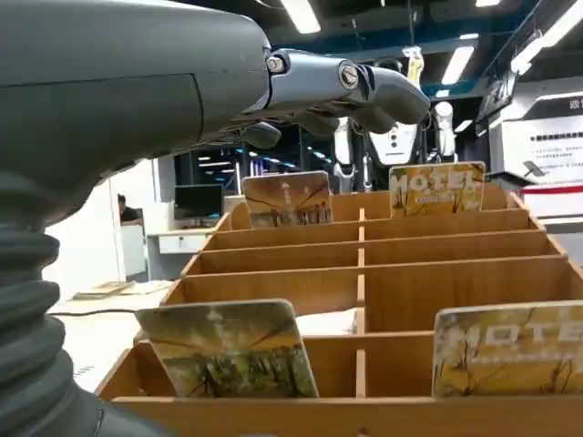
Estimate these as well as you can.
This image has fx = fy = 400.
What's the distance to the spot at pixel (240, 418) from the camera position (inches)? 5.3
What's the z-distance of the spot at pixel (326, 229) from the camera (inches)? 9.5
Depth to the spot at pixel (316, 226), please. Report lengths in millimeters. 243
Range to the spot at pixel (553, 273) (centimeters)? 17.8
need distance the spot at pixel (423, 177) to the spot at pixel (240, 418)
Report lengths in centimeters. 16.0
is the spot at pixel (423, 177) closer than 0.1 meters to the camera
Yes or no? No
